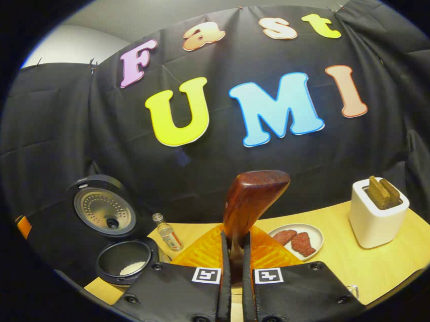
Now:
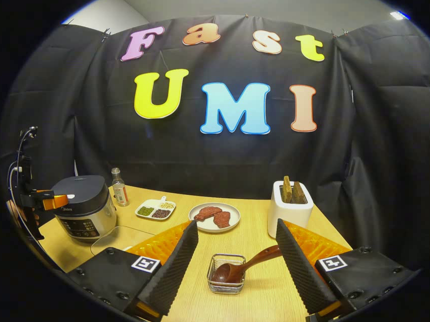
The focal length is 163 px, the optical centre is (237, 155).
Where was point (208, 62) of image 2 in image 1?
[224, 63]
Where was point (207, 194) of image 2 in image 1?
[269, 215]
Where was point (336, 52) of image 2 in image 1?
[345, 26]
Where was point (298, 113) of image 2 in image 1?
[345, 97]
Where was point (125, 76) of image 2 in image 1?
[133, 104]
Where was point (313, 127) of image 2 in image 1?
[364, 109]
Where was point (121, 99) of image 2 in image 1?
[138, 131]
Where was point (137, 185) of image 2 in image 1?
[185, 222]
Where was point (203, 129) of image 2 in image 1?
[247, 142]
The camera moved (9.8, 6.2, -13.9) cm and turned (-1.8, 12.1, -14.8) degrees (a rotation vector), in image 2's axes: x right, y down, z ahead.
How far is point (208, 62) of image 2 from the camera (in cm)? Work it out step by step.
Same point in image 1: (224, 63)
Lens distortion: too large to triangulate
Depth by eye ≈ 76.5 cm
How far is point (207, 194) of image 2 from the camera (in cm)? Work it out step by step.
Same point in image 1: (269, 215)
Lens distortion: too large to triangulate
Depth by eye ≈ 89.1 cm
